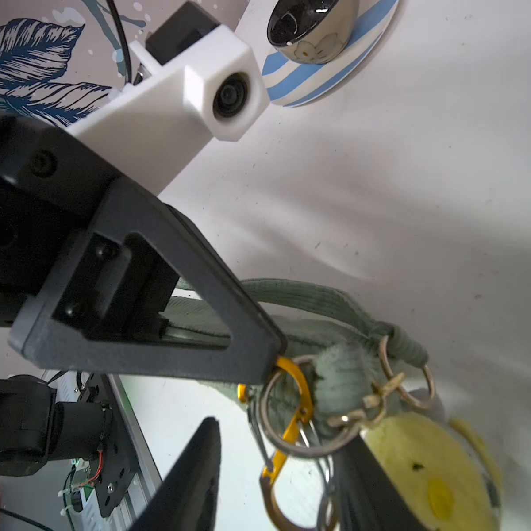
### what in-plane offset gets the end effector aligned with the blue-striped plate at 294,82 in the wrist cam view
In centimeters, please. Roughly is fine. Use signs: + is right and down.
+2, -11

### How far does the hand have to reach forward to get level with the blue-striped plate at 294,82 in centimeters? Roughly is fine.
39

